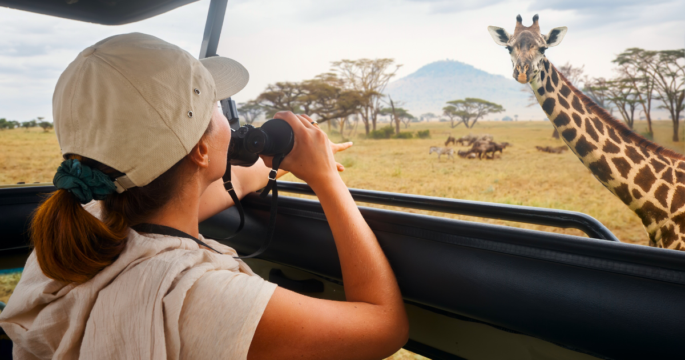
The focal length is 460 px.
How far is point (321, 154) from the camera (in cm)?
76.3
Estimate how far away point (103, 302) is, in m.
0.547
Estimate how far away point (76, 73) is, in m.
0.574
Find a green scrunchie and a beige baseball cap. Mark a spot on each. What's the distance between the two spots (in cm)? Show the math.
Green scrunchie: at (83, 181), depth ~ 55.7 cm
Beige baseball cap: at (140, 104), depth ~ 56.6 cm
Difference across the image ~ 11.4 cm
Depth difference = 56.6 - 55.7 = 0.9 cm
Distance = sqrt(difference across the image**2 + depth difference**2) = sqrt(11.4**2 + 0.9**2) = 11.4 cm
